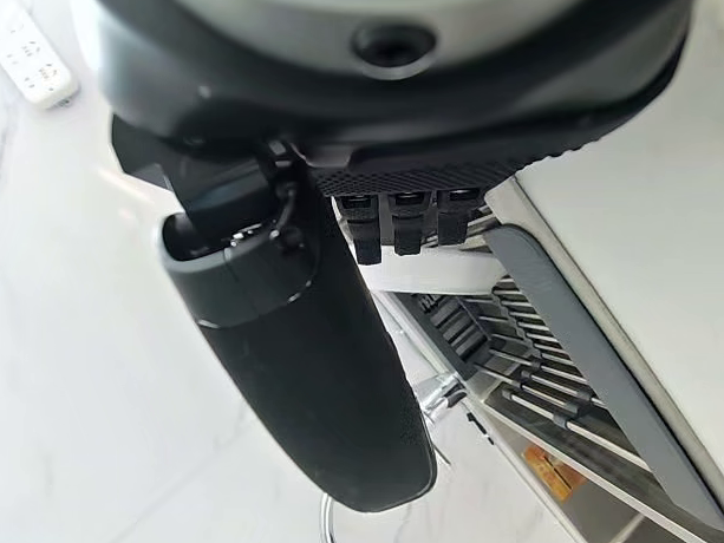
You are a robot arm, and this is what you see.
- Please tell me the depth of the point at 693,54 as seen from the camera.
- about 2.4 inches
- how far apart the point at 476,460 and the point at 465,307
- about 13.3 inches
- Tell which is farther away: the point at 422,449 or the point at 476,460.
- the point at 476,460
